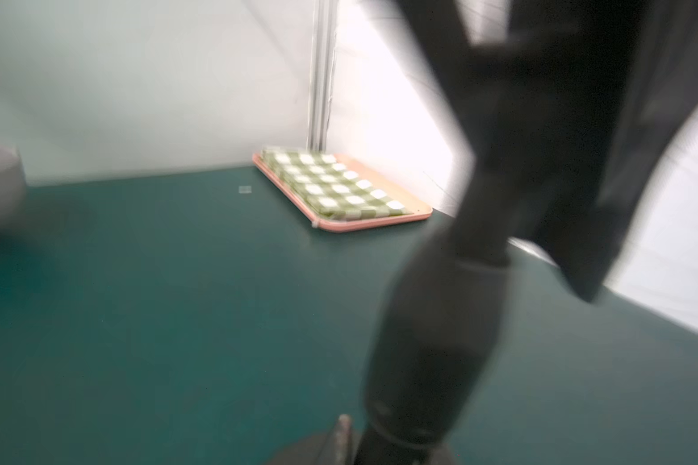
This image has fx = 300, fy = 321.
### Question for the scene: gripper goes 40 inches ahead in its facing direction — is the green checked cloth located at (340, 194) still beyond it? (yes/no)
No

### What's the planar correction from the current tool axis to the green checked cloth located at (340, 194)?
Left 2.6 inches, then down 1.7 inches

